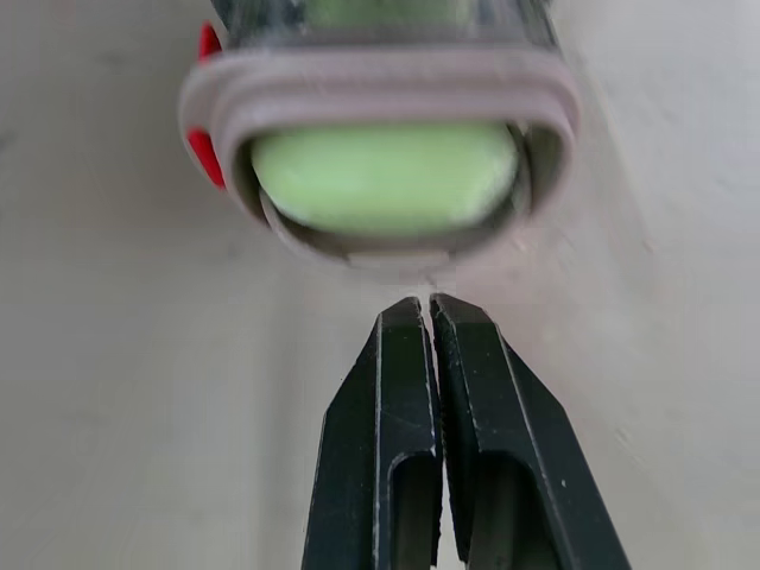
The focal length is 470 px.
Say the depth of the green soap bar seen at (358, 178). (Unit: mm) Approximately 76 mm
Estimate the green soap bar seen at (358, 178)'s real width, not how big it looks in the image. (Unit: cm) Approximately 1.8 cm
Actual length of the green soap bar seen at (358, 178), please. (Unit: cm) Approximately 4.4 cm
